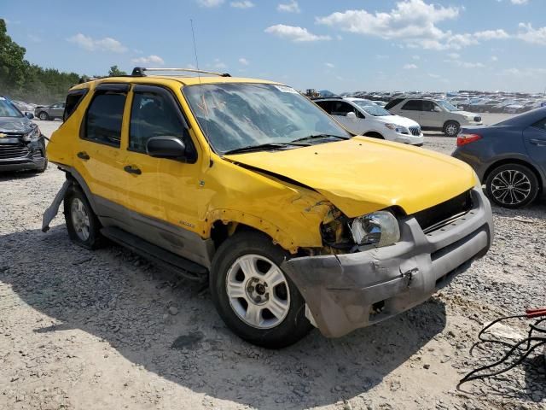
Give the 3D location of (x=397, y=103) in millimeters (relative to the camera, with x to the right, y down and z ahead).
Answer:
(6012, -4897, 21906)

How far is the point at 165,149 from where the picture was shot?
3449 mm

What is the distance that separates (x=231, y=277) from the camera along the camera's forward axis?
10.9ft

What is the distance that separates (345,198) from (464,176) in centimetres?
142

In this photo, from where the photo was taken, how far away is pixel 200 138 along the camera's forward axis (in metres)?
3.53

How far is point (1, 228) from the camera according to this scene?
6203 mm

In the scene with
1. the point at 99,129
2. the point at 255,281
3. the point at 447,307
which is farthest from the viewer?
the point at 99,129

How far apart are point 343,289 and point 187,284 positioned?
7.11 ft

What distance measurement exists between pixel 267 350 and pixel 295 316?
1.46 feet

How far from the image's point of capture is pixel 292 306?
301 cm

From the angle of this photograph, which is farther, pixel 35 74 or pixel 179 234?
pixel 35 74

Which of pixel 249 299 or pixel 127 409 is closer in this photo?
pixel 127 409

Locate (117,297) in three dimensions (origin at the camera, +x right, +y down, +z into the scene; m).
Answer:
(-1.44, 0.85, 4.17)

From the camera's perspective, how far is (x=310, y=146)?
3840 millimetres

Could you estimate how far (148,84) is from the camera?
420 centimetres

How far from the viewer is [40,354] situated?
3.28 meters

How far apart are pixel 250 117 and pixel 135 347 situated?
6.80 feet

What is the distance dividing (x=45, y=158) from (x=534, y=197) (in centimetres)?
979

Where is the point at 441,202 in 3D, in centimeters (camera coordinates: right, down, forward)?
(122, -2, 326)

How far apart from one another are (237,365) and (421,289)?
135 centimetres

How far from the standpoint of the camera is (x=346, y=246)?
2838 millimetres

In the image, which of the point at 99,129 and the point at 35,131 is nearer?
the point at 99,129

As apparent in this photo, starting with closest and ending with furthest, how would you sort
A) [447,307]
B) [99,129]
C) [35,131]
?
[447,307] < [99,129] < [35,131]
